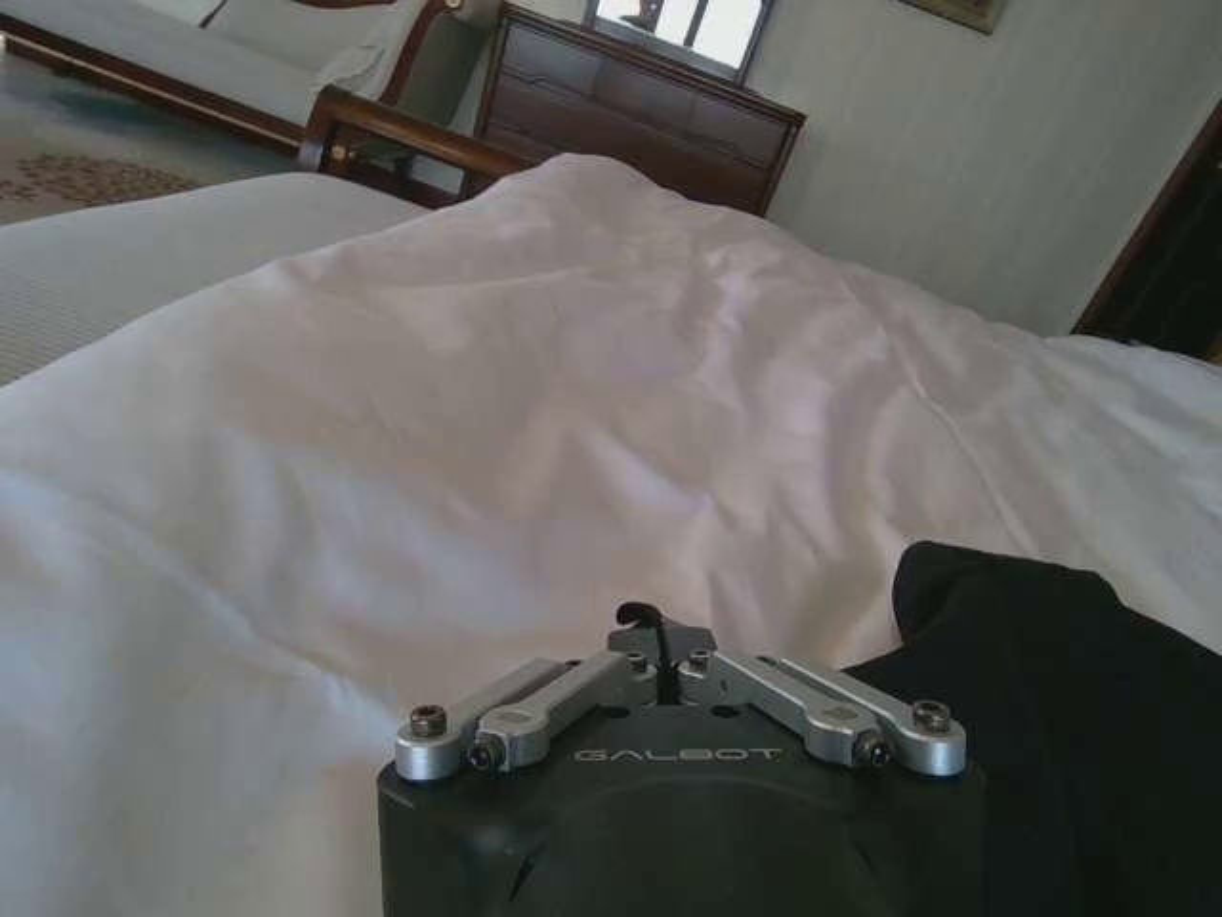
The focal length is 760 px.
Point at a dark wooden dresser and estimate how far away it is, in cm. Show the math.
Position in the image: (566, 90)
Edges: (489, 72), (785, 162)
Span in pixels = √((785 - 489)² + (162 - 72)²) = 309 px
Actual span ≈ 113.2 cm
Depth = focal length × actual span / span in pixels = 760 × 113.2 / 309 = 278.4 cm
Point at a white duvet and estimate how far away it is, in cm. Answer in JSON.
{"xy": [379, 472], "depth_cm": 25.9}
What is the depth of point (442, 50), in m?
2.62
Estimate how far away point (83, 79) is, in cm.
306.8
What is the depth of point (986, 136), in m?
3.11
